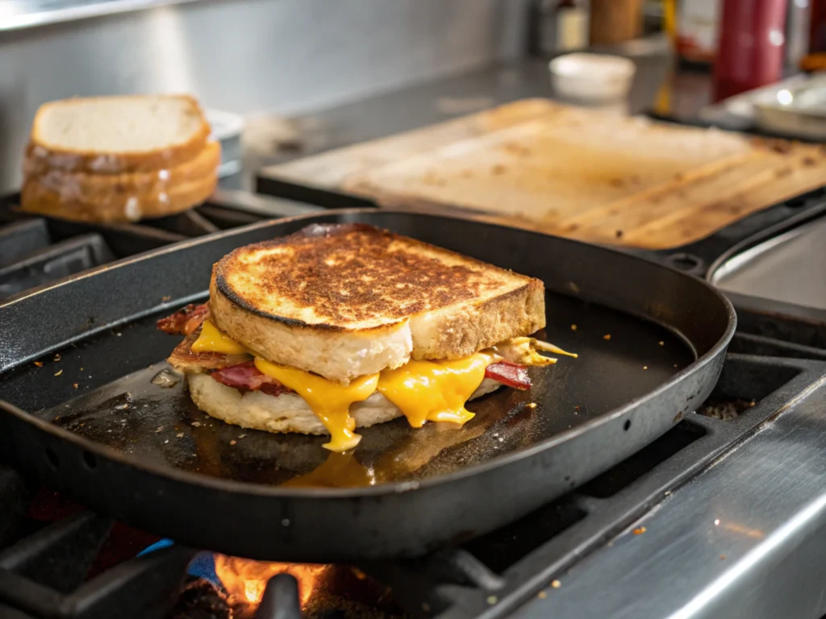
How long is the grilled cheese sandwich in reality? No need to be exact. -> Approximately 164 millimeters
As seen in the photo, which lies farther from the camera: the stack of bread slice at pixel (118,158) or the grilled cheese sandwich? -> The stack of bread slice
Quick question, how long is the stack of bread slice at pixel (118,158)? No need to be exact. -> Approximately 113 millimeters
